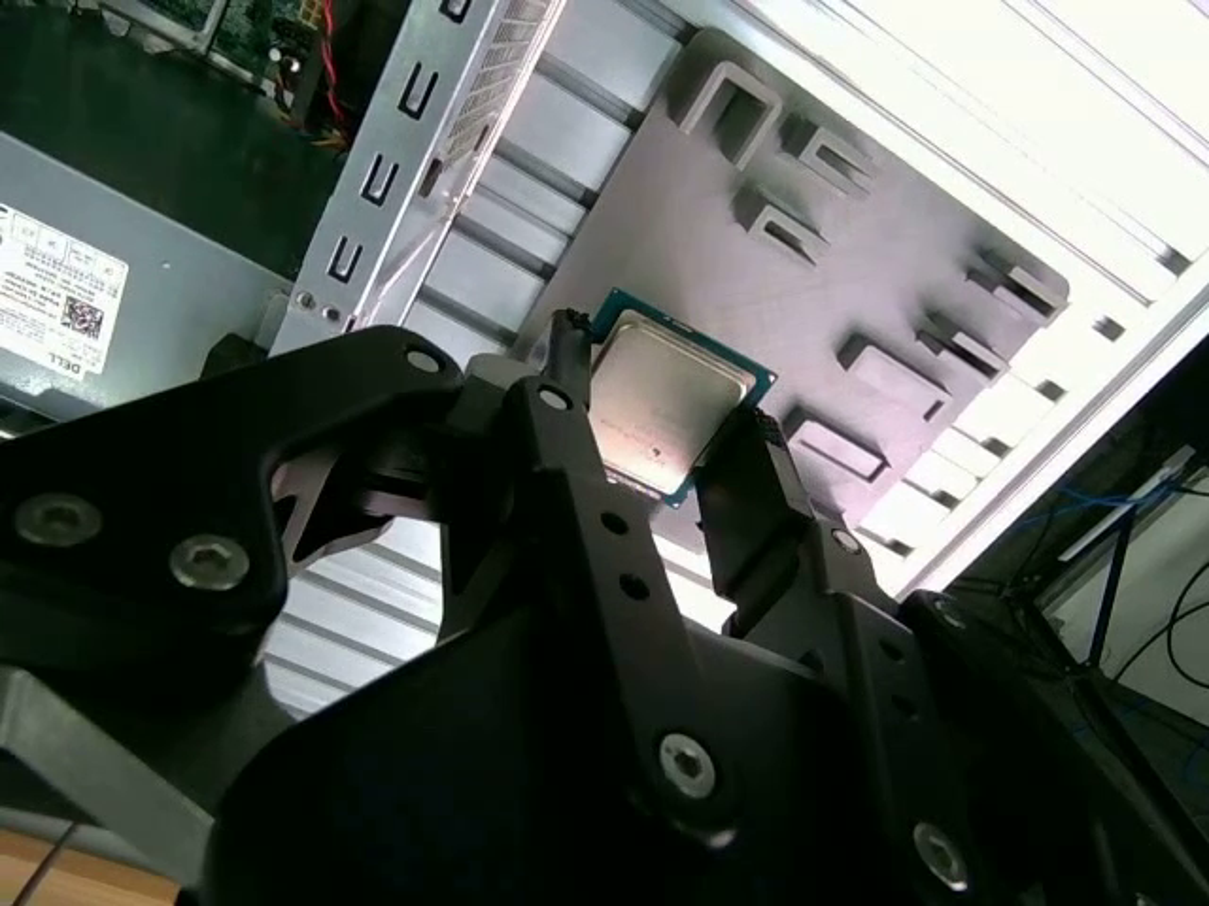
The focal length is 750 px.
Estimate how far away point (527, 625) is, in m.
0.08
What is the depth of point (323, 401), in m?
0.10
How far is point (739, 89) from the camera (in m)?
0.30
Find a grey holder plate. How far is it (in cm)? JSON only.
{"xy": [749, 216], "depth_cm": 32.8}
